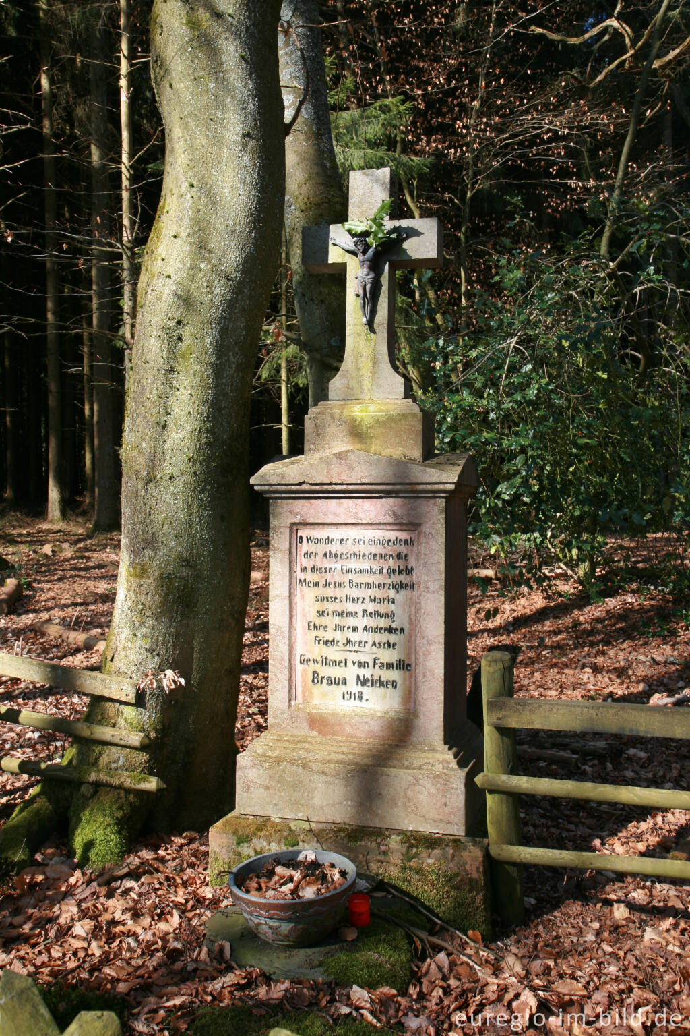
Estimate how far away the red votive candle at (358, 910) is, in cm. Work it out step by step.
Opposite edges: (359, 892), (359, 927)
Real size ≈ 15.9 cm
Size in pixels = 927 - 892 = 35 px
Focal length ≈ 790 px
Depth = focal length × real size / size in pixels = 790 × 15.9 / 35 = 358.9 cm
